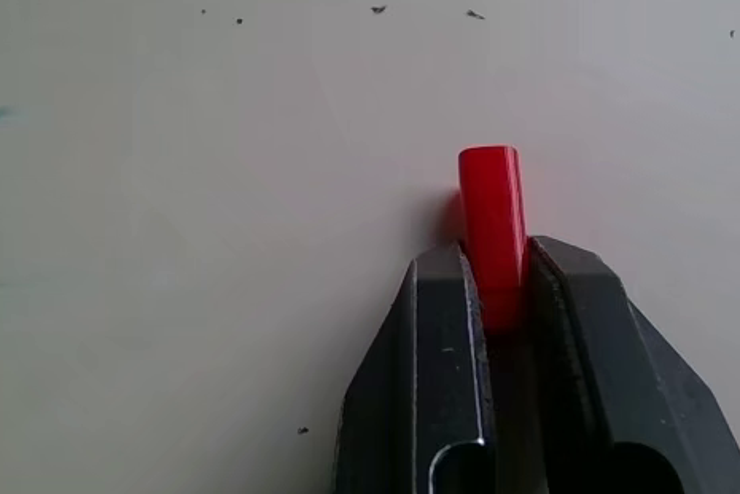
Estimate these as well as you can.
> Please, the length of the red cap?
approx. 1.1 inches
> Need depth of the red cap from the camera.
approx. 3.9 inches
